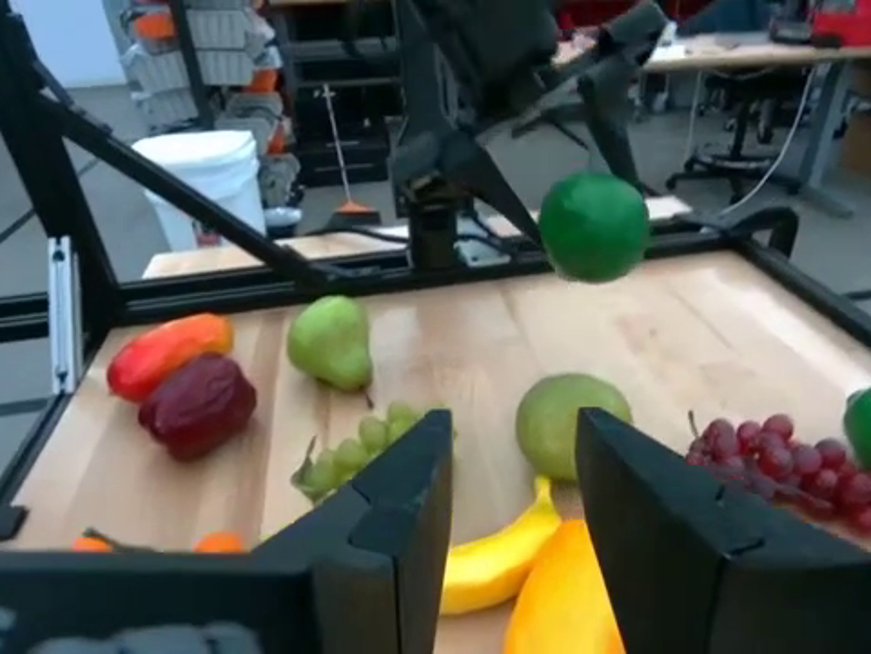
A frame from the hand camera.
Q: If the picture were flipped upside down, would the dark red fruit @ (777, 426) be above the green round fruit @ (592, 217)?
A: yes
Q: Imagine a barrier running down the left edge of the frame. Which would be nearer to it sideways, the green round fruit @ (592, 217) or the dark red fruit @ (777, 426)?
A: the green round fruit
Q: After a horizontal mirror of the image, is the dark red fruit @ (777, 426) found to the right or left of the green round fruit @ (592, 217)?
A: left
